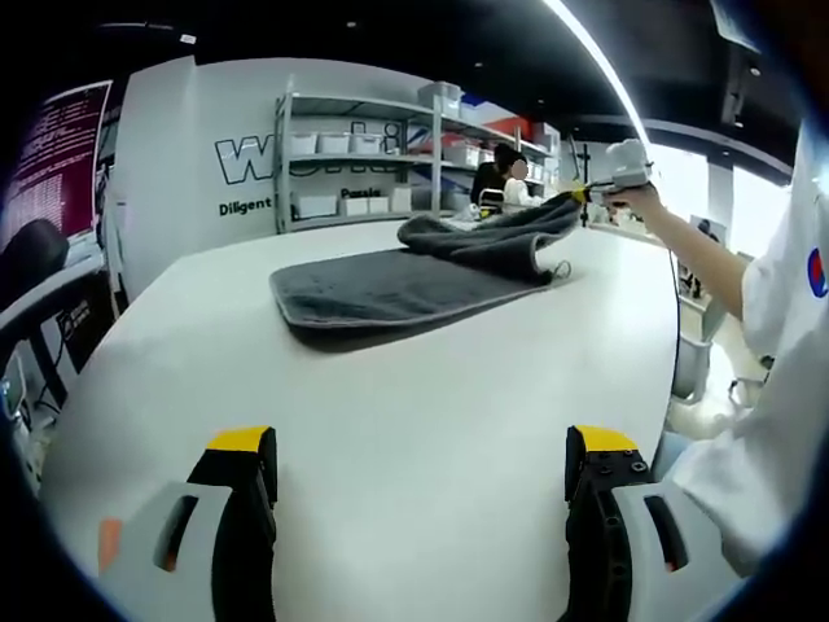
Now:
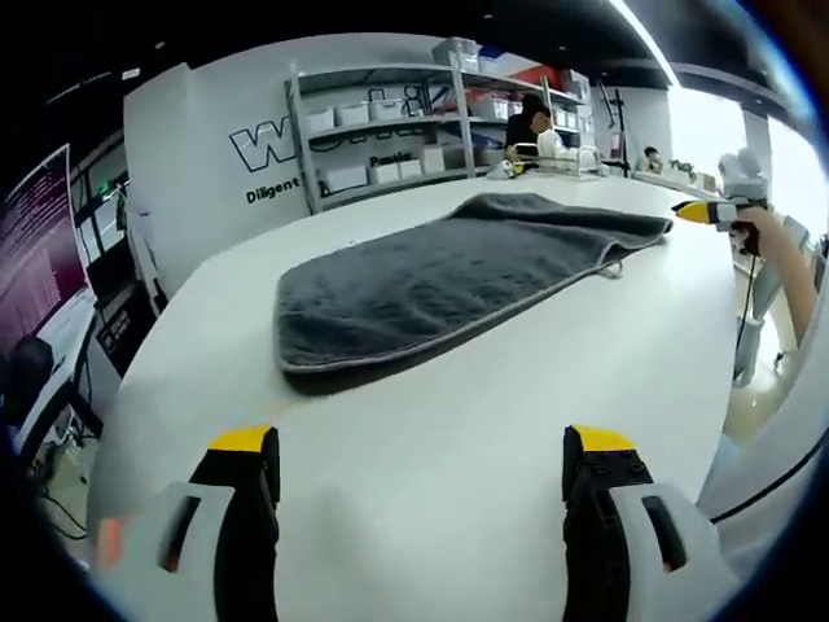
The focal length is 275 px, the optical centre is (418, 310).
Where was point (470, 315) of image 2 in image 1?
[460, 303]
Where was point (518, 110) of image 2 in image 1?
[489, 158]
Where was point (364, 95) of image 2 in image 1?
[347, 126]
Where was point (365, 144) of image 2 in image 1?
[340, 175]
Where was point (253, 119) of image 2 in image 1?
[240, 131]
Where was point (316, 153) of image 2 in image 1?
[293, 177]
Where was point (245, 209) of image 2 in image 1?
[216, 220]
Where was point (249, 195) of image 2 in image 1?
[222, 207]
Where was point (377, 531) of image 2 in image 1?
[413, 441]
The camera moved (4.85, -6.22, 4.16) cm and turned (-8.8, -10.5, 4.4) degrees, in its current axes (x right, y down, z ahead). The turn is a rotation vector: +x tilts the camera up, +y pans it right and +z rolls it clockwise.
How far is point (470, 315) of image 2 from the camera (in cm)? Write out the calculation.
Match in image 1: (460, 303)
Lens distortion: small
With the camera's turn undone = (460, 303) rotated by (8.8, 10.5, -4.4) degrees = (513, 253)
Disparity in y = 253 - 315 = -62 px
Pixels from centre = 253 - 310 = -57 px
Depth = (focal length * move down - pixels from centre * move ahead) / disparity = (275 * (-6.22) - (-57) * 4.16) / (-62) = (-1710.5 - (-237.12)) / (-62) = -1473.38 / (-62) = 23.8 cm
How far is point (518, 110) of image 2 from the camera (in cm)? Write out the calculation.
Match in image 1: (489, 158)
Lens distortion: too large to triangulate
Estimated depth ~ 249.6 cm
